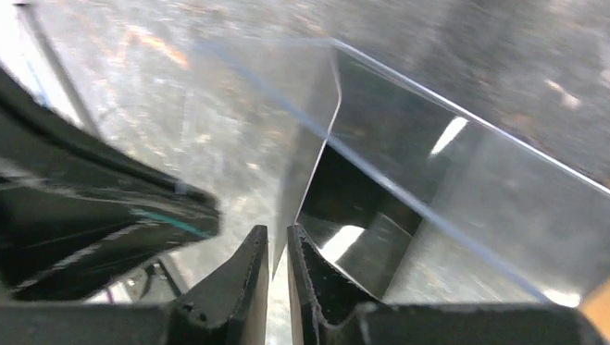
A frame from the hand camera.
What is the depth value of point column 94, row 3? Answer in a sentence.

Relative to the camera, point column 94, row 3 sits at a depth of 32.5 cm.

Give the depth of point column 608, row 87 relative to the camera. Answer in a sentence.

Point column 608, row 87 appears at a camera distance of 10.8 cm.

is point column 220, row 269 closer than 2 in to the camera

no

